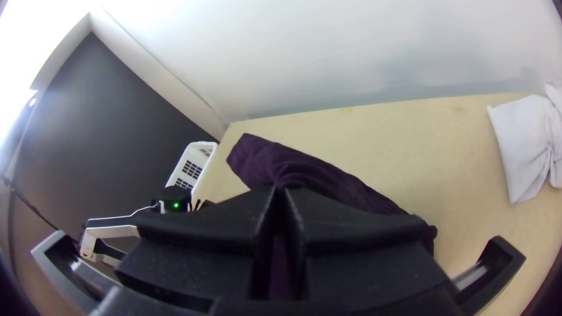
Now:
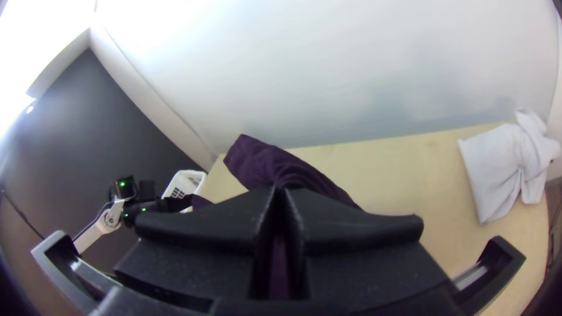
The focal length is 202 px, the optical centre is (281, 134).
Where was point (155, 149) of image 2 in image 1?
[166, 123]
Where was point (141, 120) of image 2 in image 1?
[150, 96]
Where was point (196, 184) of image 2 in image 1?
[207, 155]
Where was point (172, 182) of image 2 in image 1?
[184, 156]
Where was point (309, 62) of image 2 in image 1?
[321, 18]
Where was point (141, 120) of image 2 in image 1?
[150, 95]
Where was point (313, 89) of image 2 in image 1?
[327, 48]
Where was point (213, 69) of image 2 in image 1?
[218, 34]
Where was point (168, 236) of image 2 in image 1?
on the gripper
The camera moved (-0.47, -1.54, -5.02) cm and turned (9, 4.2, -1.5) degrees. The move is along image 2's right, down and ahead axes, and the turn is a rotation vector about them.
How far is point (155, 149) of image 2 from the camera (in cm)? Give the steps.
Match in image 1: (166, 123)
Lens distortion: too large to triangulate
Depth by eye: about 151.1 cm
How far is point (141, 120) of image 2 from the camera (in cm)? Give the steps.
Match in image 1: (150, 95)
Lens distortion: too large to triangulate
Depth by eye: about 143.3 cm
